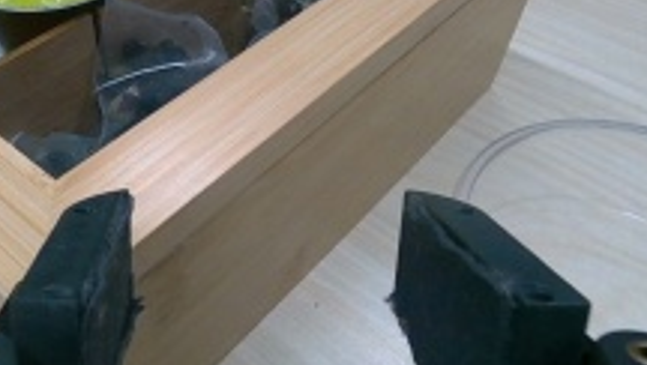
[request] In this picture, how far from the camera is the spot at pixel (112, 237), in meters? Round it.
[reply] About 0.08 meters from the camera.
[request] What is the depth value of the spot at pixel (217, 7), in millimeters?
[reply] I'd say 234 millimeters.
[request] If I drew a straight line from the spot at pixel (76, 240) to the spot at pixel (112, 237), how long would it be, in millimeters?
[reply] Just about 5 millimeters.
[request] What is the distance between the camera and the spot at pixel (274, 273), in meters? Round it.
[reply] The camera is 0.20 meters from the spot at pixel (274, 273).
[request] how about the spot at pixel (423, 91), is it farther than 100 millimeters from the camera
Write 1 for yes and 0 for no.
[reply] 1
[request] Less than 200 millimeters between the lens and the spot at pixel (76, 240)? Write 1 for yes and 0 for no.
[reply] 1
